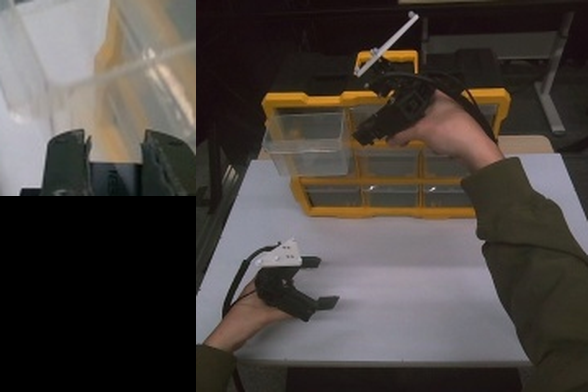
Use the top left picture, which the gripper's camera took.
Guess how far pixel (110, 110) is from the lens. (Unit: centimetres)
14.5 cm
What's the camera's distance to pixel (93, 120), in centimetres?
14.5 cm
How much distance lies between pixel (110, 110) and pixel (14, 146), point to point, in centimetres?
30.2 cm
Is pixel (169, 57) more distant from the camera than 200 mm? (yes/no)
no
